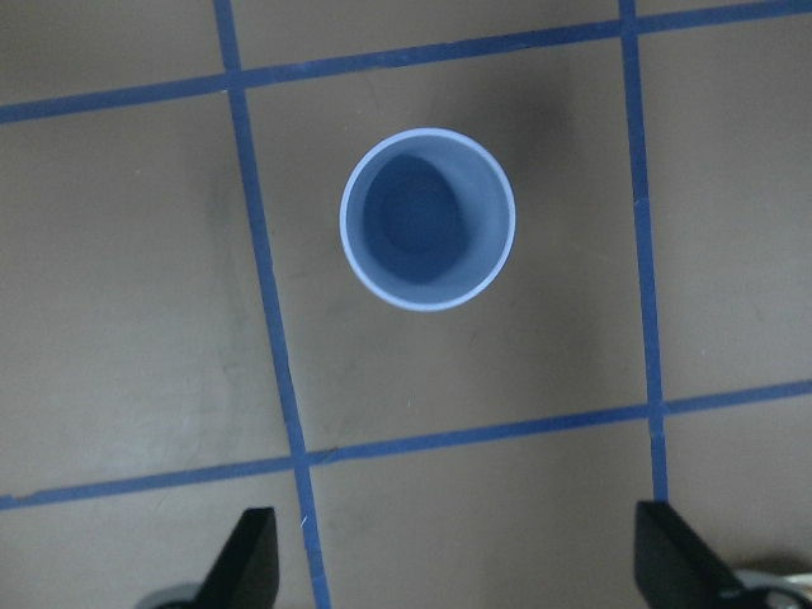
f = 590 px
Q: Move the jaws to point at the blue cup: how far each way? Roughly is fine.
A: Move 0 in left and 3 in up to align with the blue cup.
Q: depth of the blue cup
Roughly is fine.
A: Roughly 14 in from the viewpoint.
